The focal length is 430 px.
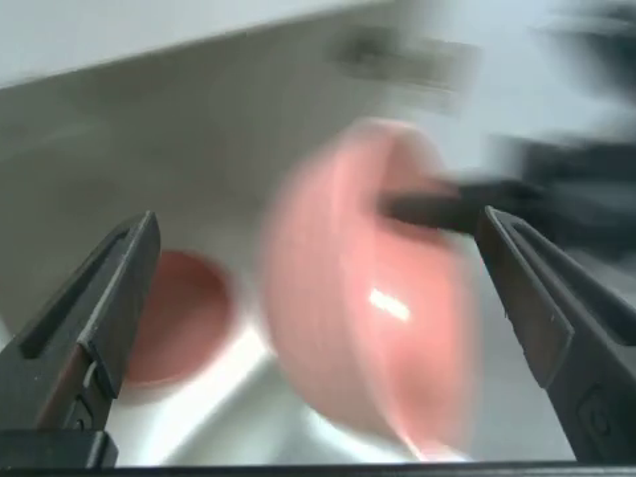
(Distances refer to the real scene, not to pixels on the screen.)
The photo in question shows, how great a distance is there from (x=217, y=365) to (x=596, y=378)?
34.5cm

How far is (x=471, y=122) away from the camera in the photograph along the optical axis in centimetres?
41.6

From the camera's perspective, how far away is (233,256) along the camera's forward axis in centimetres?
48.7

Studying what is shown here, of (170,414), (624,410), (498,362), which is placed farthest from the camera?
(498,362)

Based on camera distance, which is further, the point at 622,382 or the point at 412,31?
the point at 412,31

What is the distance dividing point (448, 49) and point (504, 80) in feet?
0.181

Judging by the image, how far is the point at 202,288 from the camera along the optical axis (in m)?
0.423

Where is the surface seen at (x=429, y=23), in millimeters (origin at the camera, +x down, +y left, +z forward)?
(-188, -96, 385)

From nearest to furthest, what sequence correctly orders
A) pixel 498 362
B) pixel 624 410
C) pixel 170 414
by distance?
pixel 624 410
pixel 170 414
pixel 498 362

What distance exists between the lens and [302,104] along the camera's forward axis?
45.4 cm

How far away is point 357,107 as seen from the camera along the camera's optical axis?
0.446m

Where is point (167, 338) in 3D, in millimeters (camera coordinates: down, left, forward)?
(89, 135, 374)

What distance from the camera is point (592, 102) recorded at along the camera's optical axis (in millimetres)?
373

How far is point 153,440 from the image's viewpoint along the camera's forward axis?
0.318 m

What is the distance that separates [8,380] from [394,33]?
0.410 m

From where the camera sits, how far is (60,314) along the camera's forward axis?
83 mm

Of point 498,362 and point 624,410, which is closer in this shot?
point 624,410

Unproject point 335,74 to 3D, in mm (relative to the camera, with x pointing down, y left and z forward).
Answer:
(-162, -16, 435)

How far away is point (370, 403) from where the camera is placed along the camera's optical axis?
6.41 inches

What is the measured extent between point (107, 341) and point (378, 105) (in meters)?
0.397

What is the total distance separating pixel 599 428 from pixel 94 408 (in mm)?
97

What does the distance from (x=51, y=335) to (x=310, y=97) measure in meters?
0.409

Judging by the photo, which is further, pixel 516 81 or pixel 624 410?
pixel 516 81
